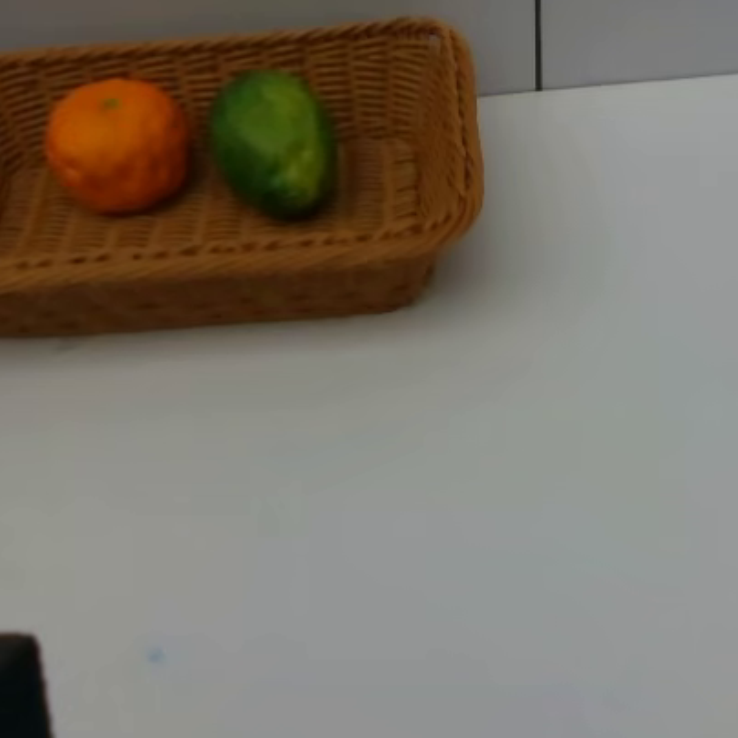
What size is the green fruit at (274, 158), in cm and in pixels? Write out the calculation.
Real size: about 7.6 cm
Endpoints: (274, 72), (274, 216)
Size in the image = 216 - 72 = 144 px
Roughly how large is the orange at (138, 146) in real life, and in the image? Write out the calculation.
Real size: about 7.3 cm
Endpoints: (46, 146), (189, 146)
Size in the image = 189 - 46 = 143 px
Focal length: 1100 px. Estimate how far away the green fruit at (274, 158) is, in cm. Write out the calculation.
Distance = focal length * real size / size in the image = 1100 * 7.6 / 144 = 58.1 cm
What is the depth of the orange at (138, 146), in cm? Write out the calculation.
Distance = focal length * real size / size in the image = 1100 * 7.3 / 143 = 56.2 cm
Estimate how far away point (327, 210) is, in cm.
59.8
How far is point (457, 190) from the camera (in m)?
0.487
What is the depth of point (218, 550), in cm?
44.6
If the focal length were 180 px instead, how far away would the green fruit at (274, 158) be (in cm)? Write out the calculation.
Distance = focal length * real size / size in the image = 180 * 7.6 / 144 = 9.5 cm
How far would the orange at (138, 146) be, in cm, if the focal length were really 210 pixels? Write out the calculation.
Distance = focal length * real size / size in the image = 210 * 7.3 / 143 = 10.7 cm
